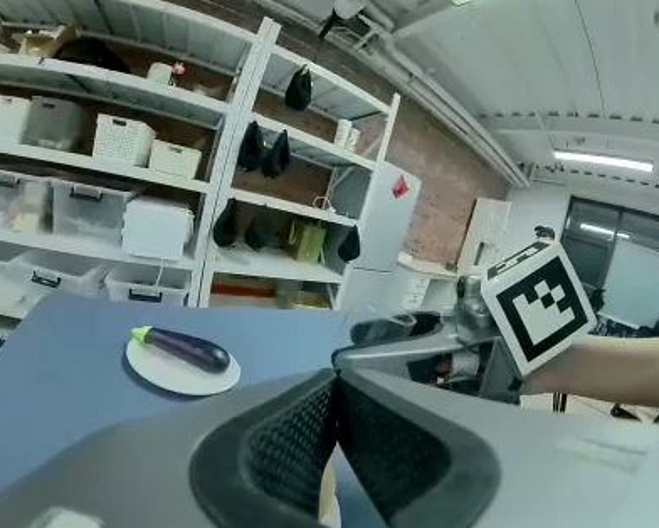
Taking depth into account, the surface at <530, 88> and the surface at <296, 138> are 8.3 ft apart.
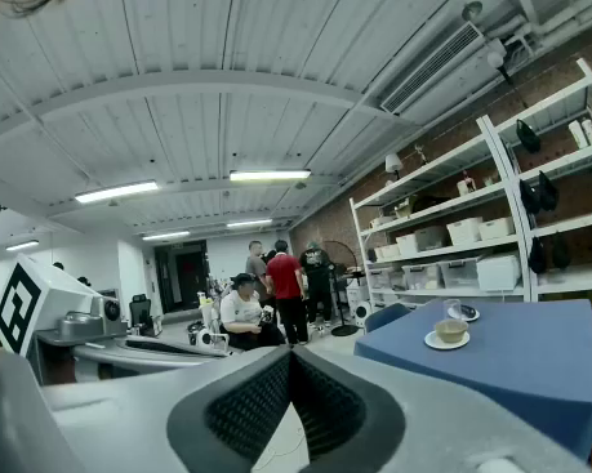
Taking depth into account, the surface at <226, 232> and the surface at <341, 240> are 10.1 ft apart.
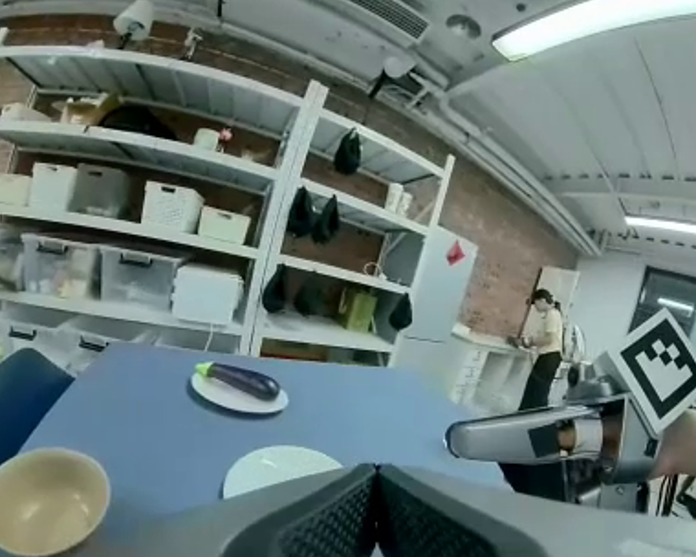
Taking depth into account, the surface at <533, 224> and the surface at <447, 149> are 5.6 ft apart.
